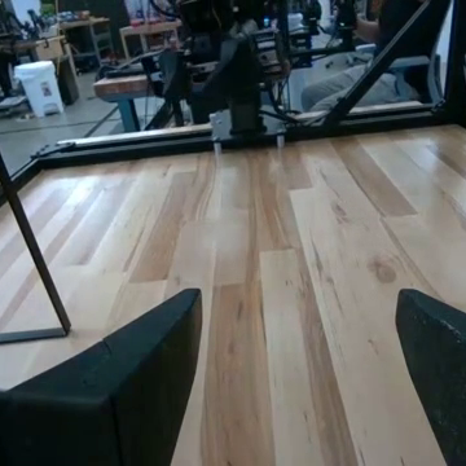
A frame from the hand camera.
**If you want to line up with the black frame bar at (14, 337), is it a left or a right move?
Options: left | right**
left

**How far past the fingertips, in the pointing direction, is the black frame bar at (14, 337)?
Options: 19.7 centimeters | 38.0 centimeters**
19.7 centimeters

